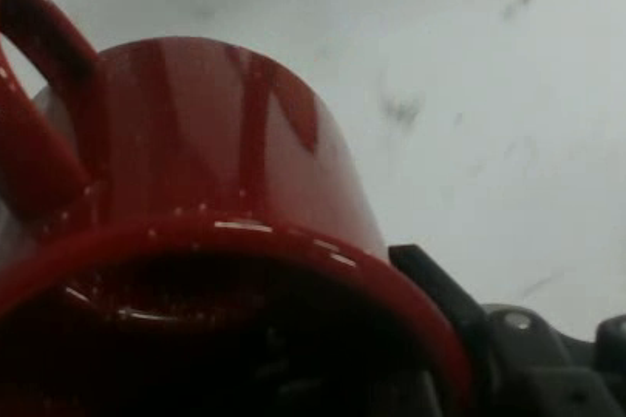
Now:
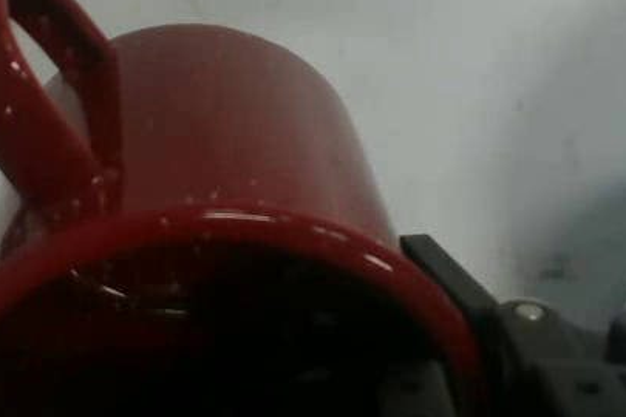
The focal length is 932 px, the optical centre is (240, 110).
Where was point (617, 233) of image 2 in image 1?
out of view
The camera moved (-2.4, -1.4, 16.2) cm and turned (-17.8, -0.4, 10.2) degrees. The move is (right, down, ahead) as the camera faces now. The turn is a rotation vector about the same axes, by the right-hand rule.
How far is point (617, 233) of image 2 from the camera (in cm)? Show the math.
Same point in image 1: out of view, so can't triangulate
Depth ≈ 30.4 cm
